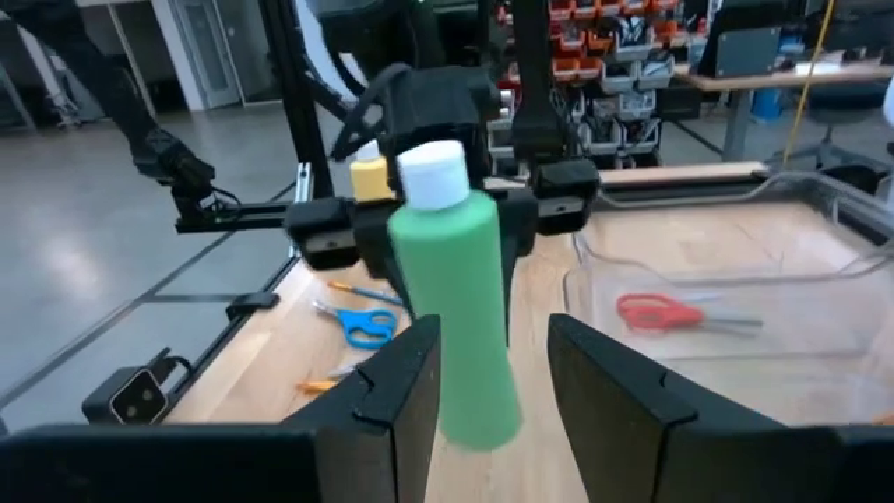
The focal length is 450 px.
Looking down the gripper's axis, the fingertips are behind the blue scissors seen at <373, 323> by 32.8 centimeters.
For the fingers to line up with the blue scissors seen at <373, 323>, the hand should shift 9.2 centimeters left.
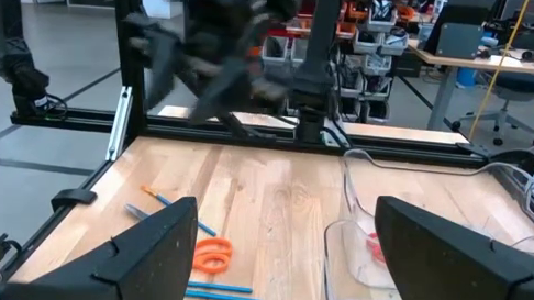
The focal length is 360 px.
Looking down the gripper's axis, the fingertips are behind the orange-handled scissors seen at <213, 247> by 29.6 centimeters.
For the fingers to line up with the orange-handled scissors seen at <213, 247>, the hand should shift 6.0 centimeters left.
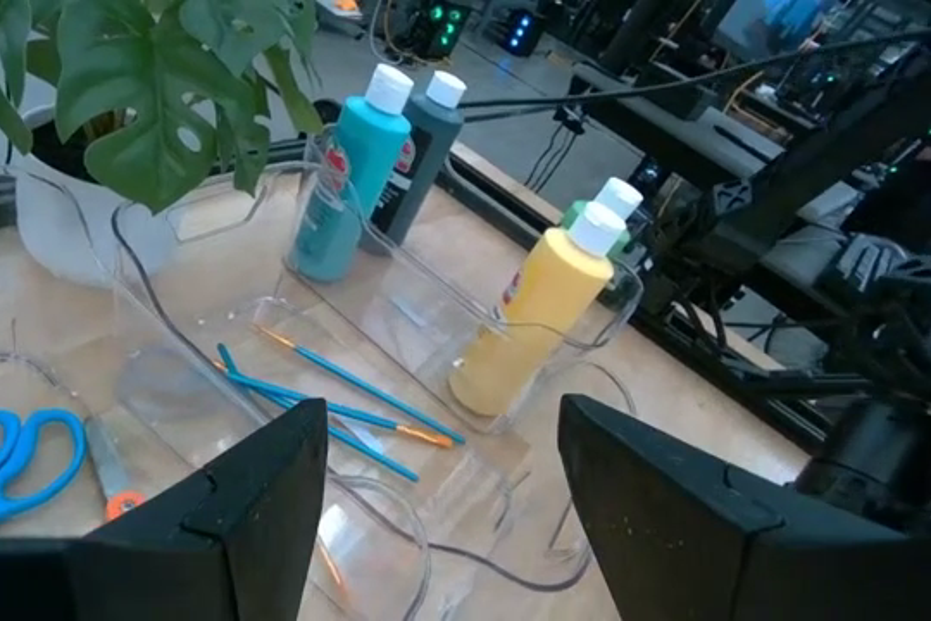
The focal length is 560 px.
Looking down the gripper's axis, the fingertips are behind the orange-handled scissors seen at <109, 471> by 13.0 centimeters.
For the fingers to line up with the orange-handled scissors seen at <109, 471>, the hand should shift 14.5 centimeters left.
